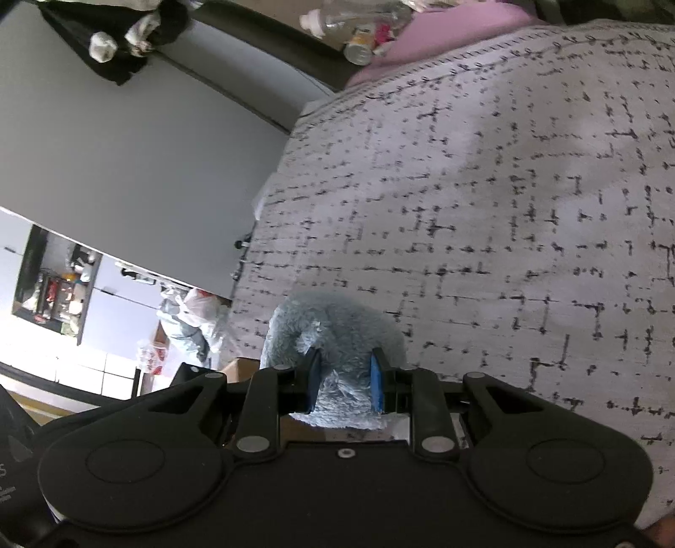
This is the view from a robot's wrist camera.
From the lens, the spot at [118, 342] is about 200.9cm away.
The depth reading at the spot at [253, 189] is 146.0cm.
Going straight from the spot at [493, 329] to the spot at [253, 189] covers 145.2cm.
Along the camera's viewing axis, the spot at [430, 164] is 30.7cm out.
